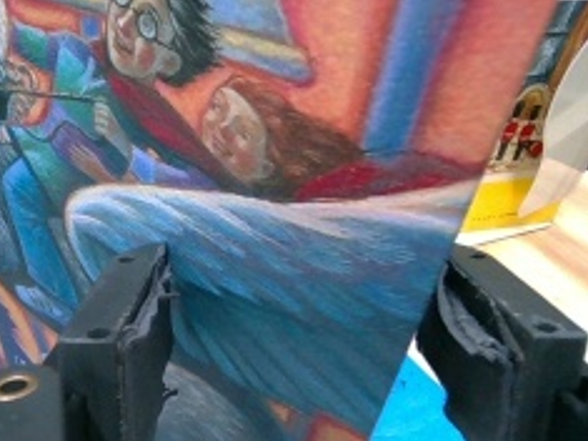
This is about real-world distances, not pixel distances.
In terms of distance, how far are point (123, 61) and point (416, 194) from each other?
0.05 m

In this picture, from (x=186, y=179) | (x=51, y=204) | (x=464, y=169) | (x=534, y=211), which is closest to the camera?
(x=464, y=169)

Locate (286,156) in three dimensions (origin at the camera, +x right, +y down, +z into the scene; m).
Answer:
(-0.001, -0.009, 0.077)

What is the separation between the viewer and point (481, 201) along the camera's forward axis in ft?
1.23

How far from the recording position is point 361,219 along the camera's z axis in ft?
0.24

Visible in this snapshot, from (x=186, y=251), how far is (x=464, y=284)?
0.04 meters

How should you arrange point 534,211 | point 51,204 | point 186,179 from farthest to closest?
point 534,211
point 51,204
point 186,179

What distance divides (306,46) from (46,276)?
100 mm

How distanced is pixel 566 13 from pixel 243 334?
0.29m

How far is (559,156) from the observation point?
1.203 feet

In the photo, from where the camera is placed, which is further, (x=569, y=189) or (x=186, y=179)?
(x=569, y=189)

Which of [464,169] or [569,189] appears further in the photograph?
[569,189]

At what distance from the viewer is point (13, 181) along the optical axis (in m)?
0.13

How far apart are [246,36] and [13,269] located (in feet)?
0.37

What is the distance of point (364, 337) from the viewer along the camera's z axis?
80 millimetres

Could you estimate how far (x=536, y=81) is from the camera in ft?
1.07

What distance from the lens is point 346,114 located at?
71 mm

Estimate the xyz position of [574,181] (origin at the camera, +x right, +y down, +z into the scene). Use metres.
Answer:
(0.196, -0.027, 0.398)

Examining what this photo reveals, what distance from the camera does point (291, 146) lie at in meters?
0.08

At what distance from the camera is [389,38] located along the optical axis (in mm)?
65

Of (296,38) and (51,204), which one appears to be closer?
(296,38)

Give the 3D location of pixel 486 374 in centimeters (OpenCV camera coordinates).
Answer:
(2.6, 2.1, 7.6)

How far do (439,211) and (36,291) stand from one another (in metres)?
0.12
